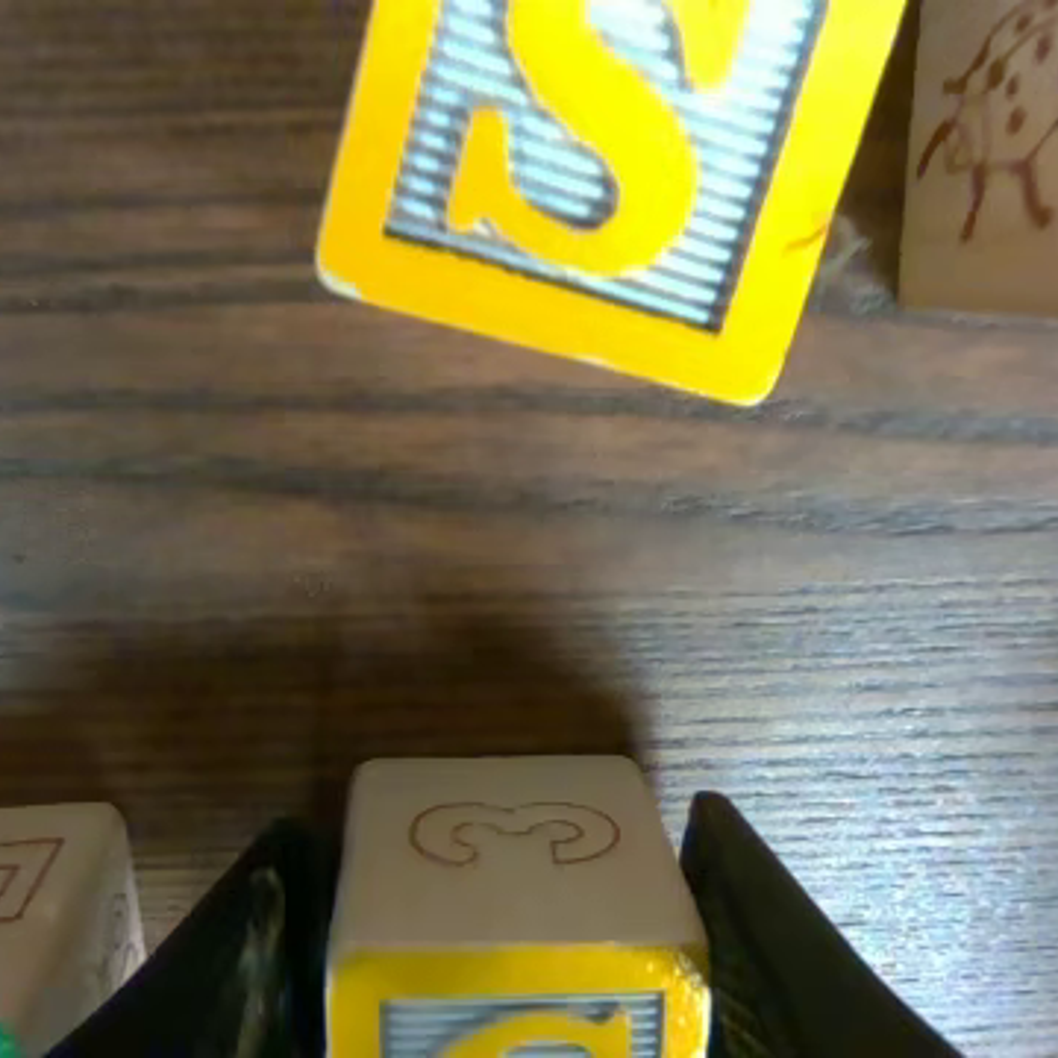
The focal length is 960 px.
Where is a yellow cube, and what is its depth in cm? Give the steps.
Location: (601, 145)
Edges: (359, 76), (832, 205)
Apparent span = sqrt((832 - 359)^2 + (205 - 76)^2) = 490 px
Real span: about 3.0 cm
Distance = focal length * real span / apparent span = 960 * 3.0 / 490 = 5.9 cm
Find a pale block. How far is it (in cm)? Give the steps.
Location: (515, 930)
Edges: (336, 908), (692, 908)
Apparent span = 692 - 336 = 356 px
Real span: about 2.9 cm
Distance = focal length * real span / apparent span = 960 * 2.9 / 356 = 7.8 cm
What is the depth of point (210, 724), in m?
0.098
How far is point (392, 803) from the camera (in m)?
0.091
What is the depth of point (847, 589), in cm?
10.0
